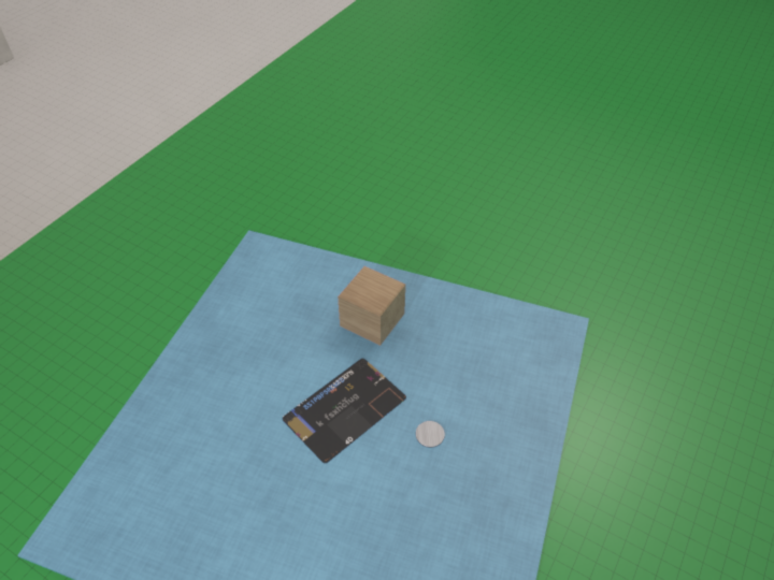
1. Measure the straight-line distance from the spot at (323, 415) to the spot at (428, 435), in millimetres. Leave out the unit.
83
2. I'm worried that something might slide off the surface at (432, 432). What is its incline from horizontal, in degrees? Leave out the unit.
0
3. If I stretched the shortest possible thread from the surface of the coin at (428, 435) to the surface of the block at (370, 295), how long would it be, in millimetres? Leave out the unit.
81
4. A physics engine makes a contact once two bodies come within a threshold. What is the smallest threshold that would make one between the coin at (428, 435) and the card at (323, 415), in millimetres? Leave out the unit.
24
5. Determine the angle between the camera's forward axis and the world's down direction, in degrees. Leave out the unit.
42
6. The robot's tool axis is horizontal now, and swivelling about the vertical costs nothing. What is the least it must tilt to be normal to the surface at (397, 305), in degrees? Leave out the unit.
1
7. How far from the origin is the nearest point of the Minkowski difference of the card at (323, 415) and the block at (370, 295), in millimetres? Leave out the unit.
18
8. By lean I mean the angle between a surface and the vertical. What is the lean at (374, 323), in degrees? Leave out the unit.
0
